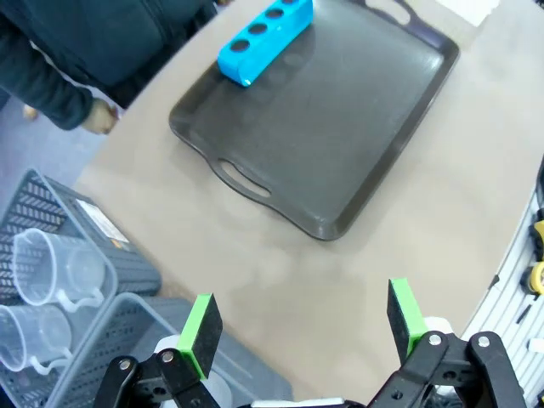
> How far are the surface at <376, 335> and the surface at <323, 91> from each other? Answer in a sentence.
Between the surface at <376, 335> and the surface at <323, 91>, the distance is 33.7 centimeters.
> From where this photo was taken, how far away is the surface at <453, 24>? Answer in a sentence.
Relative to the camera, the surface at <453, 24> sits at a depth of 42.1 centimeters.
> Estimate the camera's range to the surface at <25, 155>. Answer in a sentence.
The surface at <25, 155> sits 154.1 centimeters from the camera.
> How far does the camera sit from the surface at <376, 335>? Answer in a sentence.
The estimated depth of the surface at <376, 335> from the camera is 35.5 centimeters.
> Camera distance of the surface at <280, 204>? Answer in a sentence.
The depth of the surface at <280, 204> is 37.8 centimeters.
